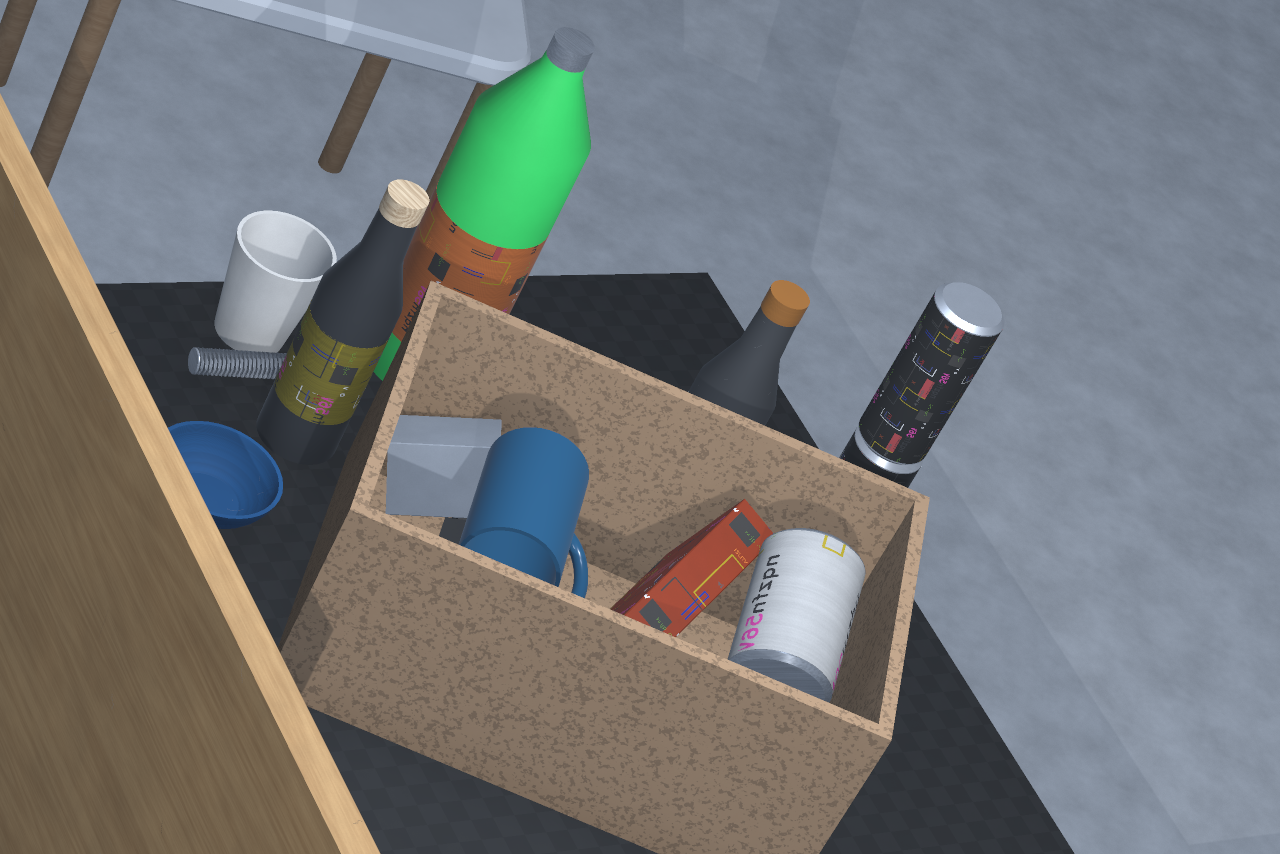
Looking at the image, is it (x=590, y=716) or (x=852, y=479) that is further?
(x=852, y=479)

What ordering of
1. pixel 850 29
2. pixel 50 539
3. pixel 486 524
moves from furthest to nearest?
pixel 850 29, pixel 486 524, pixel 50 539

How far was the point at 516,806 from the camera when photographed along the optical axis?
8.431 feet

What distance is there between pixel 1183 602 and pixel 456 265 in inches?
67.99

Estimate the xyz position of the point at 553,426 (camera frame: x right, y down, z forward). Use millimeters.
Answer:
(-60, 0, 2707)

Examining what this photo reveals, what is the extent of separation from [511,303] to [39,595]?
31.89 inches

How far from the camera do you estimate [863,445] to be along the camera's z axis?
2.724 m

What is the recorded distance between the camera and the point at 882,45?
16.090 ft

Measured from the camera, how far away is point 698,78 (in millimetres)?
4680

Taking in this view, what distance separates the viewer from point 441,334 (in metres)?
2.675

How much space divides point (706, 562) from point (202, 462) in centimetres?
36.0

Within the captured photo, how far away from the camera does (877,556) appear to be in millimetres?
2731

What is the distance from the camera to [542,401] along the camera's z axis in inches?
106.12

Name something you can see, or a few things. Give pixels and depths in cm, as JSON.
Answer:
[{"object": "can", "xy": [931, 373], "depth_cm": 266.4}, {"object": "bottle", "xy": [502, 185], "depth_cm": 271.3}]

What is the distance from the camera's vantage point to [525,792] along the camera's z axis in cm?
257.6

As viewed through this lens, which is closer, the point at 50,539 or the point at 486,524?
the point at 50,539

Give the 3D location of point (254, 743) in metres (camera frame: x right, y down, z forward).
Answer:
(-0.185, 0.152, 1.861)

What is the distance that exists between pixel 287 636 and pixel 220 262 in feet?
5.155
